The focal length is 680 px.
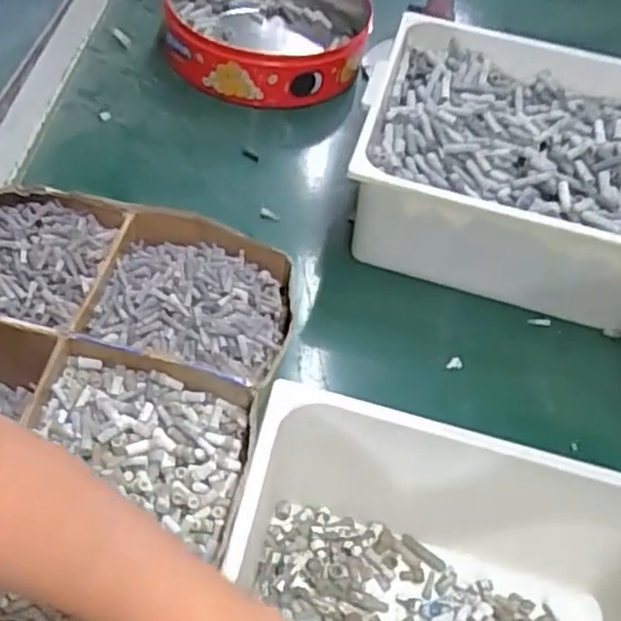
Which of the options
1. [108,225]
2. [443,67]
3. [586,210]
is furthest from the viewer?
[443,67]

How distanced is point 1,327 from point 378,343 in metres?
0.35

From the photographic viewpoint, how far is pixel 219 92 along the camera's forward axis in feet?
2.64

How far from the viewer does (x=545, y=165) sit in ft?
2.24

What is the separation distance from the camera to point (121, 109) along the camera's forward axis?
75.8cm

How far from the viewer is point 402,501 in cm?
47.7

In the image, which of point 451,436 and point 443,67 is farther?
point 443,67

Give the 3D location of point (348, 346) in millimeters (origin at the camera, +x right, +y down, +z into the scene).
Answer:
(31, 36, 648)

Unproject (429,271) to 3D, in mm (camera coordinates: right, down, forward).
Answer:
(104, -32, 667)

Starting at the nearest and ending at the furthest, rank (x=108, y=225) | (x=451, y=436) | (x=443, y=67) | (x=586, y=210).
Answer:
(x=451, y=436), (x=108, y=225), (x=586, y=210), (x=443, y=67)

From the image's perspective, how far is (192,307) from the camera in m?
0.47

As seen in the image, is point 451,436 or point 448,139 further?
point 448,139

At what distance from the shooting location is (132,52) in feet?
2.76

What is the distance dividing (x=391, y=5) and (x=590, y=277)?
0.63 metres

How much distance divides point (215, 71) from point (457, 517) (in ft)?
1.79

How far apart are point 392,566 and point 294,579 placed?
0.07 meters

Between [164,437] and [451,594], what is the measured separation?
231mm

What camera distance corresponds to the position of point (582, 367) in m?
0.64

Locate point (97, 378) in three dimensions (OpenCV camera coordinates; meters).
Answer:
(-0.137, 0.044, 0.420)

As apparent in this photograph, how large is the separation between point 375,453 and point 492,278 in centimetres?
26.2

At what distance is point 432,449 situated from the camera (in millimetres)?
441

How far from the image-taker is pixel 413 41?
723 mm

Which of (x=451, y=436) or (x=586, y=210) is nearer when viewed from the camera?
(x=451, y=436)
